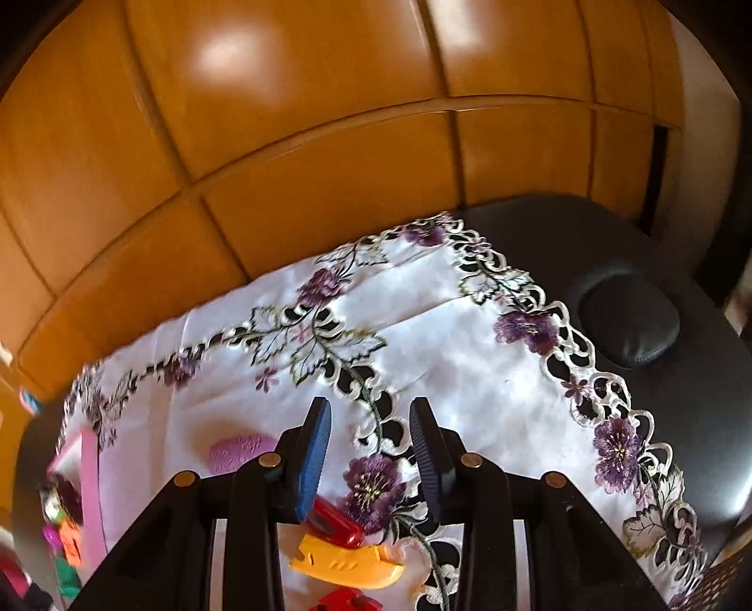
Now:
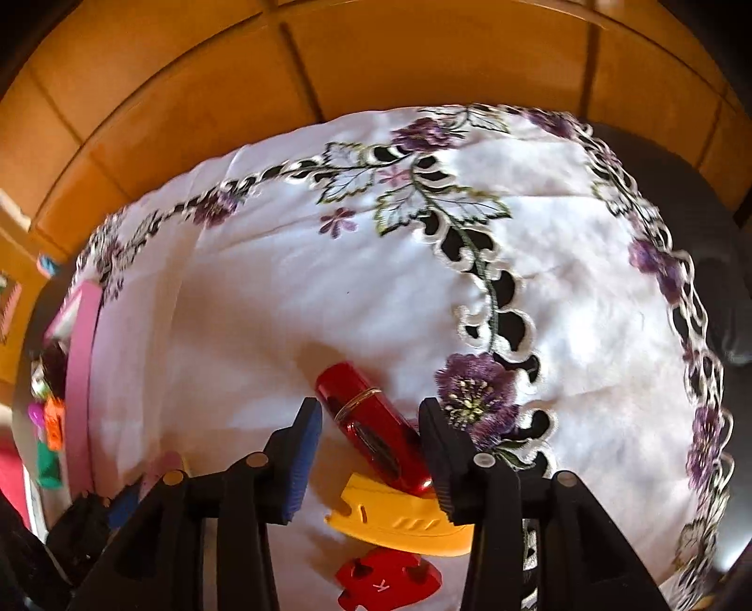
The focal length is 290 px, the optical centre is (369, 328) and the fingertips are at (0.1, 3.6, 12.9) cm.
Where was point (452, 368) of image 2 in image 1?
[353, 468]
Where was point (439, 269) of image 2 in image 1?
[337, 402]
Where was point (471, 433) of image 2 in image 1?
[374, 508]
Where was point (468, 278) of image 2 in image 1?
[357, 404]
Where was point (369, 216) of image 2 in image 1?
[287, 371]
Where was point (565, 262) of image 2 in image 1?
[432, 367]
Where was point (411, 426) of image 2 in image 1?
[335, 507]
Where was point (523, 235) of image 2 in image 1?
[396, 356]
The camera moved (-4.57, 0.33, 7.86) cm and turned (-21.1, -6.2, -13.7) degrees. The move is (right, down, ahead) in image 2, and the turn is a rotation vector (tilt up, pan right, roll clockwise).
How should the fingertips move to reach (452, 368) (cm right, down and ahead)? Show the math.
In image 1: (353, 468)
Lens distortion: too large to triangulate
Estimated depth ≈ 14.1 cm
Right of the camera ≈ 4.2 cm
Down from the camera ≈ 2.0 cm
From the fingertips = (right, down, depth) - fingertips = (4.2, 2.0, 14.1) - (0.1, 3.6, 12.9) = (4.1, -1.6, 1.2) cm
If I closed now, would that point be between the fingertips? no
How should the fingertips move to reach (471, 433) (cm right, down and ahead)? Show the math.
In image 1: (374, 508)
Lens distortion: too large to triangulate
Estimated depth ≈ 12.6 cm
Right of the camera ≈ 4.9 cm
Down from the camera ≈ 5.0 cm
From the fingertips = (right, down, depth) - fingertips = (4.9, 5.0, 12.6) - (0.1, 3.6, 12.9) = (4.8, 1.4, -0.3) cm
If I closed now, would that point be between the fingertips? maybe
